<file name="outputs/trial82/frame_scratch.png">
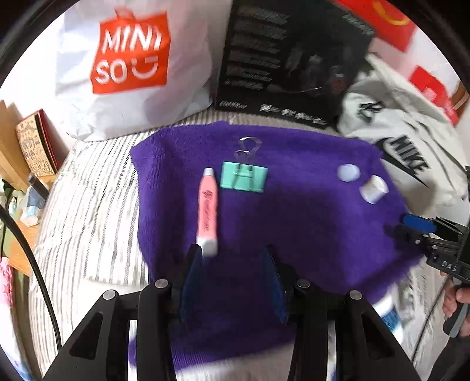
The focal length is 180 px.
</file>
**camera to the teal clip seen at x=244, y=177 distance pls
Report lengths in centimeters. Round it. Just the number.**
18

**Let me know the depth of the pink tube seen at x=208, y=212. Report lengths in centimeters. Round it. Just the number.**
15

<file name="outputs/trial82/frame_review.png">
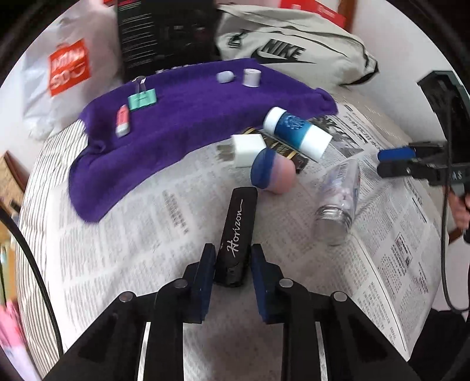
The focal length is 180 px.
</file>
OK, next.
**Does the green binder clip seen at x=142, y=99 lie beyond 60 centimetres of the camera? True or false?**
False

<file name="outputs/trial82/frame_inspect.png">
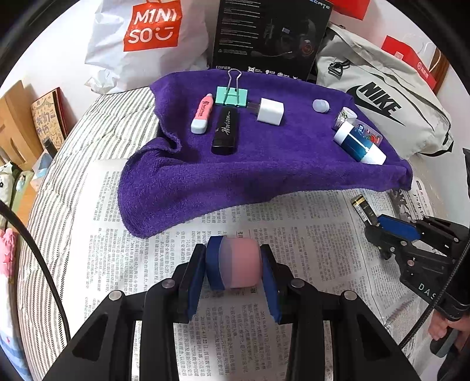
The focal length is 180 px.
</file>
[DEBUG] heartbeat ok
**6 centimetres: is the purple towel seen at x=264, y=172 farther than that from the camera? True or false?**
True

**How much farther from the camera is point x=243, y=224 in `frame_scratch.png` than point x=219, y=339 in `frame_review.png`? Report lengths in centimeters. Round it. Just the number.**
7

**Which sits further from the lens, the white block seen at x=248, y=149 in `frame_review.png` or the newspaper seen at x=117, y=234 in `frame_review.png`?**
white block

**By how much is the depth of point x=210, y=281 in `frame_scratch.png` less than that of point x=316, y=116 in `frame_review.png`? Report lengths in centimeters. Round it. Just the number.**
11

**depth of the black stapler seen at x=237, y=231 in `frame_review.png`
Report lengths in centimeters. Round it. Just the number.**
12

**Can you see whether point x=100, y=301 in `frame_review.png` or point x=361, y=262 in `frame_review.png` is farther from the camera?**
point x=361, y=262 in `frame_review.png`

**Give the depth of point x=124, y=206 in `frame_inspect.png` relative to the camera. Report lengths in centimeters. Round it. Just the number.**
11

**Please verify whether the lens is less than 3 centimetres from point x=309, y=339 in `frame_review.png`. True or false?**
False

